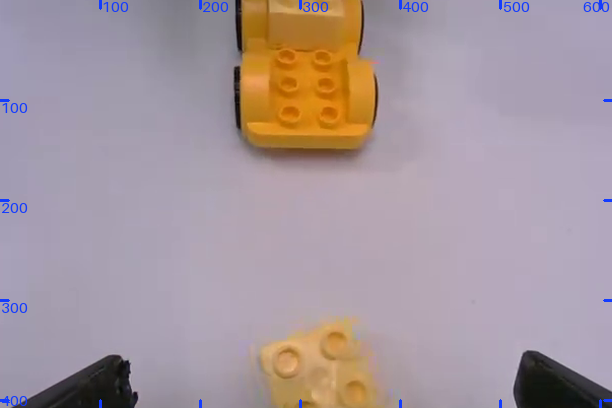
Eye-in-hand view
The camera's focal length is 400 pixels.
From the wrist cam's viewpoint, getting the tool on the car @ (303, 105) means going up.
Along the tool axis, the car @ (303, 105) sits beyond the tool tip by 10 cm.
